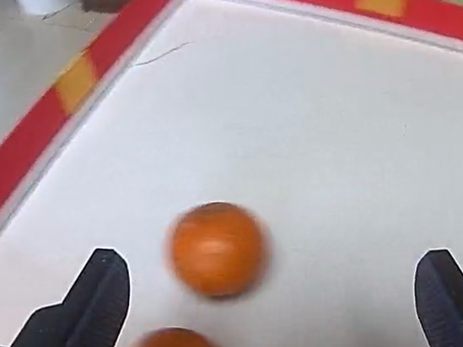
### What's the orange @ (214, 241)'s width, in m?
Roughly 0.032 m.

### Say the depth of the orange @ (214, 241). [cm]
Roughly 16.5 cm.

